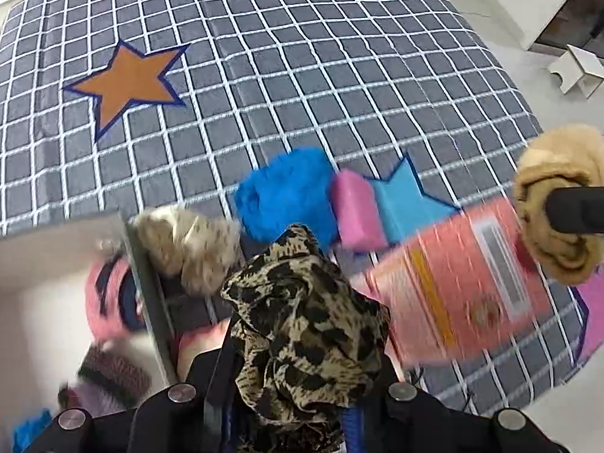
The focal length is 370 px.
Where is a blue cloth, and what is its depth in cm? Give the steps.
Pixel: (284, 193)
Edges: (235, 203), (328, 198)
Size in the image = sqrt((328 - 235)^2 + (203 - 198)^2) = 93 px
Real size: about 7.9 cm
Distance from the camera = focal length * real size / size in the image = 370 * 7.9 / 93 = 31.4 cm
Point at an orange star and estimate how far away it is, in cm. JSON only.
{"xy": [134, 76], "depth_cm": 37.5}
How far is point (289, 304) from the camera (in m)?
0.08
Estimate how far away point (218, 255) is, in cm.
28.3
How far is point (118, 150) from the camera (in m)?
0.34
